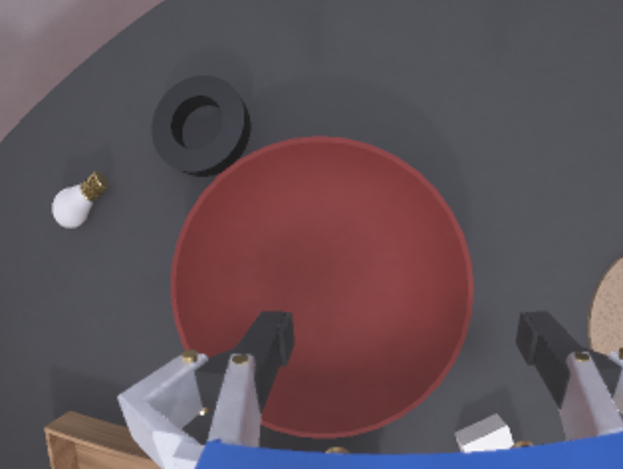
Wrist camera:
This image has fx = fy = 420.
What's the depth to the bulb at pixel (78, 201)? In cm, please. 23.4
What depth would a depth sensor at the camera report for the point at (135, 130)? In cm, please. 25.3
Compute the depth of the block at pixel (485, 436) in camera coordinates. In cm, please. 21.5
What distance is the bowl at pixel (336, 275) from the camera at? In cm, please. 23.9
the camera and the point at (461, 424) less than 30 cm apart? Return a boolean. True
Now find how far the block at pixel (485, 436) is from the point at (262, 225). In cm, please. 18.1
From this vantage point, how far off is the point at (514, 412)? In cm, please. 23.3
